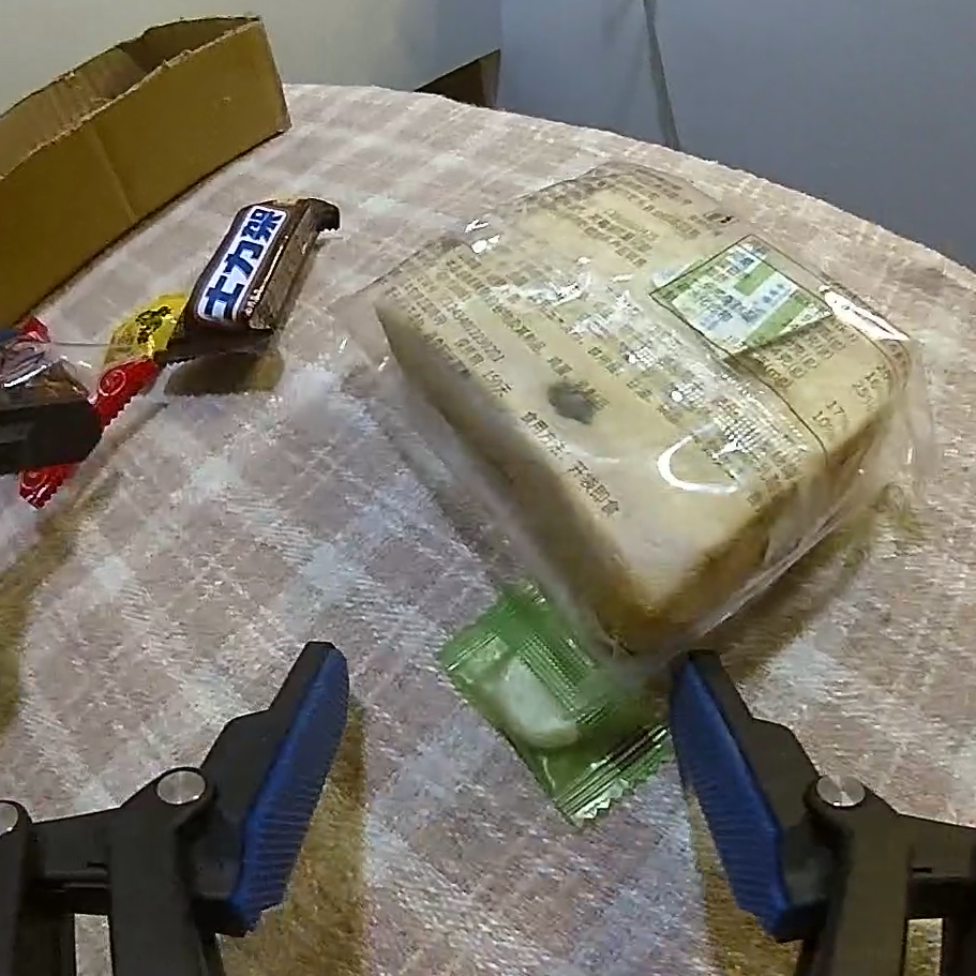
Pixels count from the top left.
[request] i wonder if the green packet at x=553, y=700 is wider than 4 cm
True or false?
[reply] False
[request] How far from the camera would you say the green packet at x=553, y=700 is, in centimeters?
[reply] Maybe 12.0 cm.
